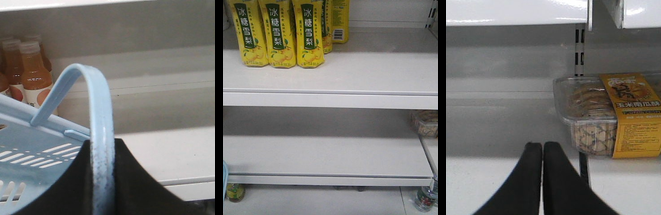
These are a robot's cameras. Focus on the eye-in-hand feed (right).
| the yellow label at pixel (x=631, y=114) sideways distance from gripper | right: 12.9 centimeters |
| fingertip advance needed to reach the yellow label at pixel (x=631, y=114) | 26.6 centimeters |
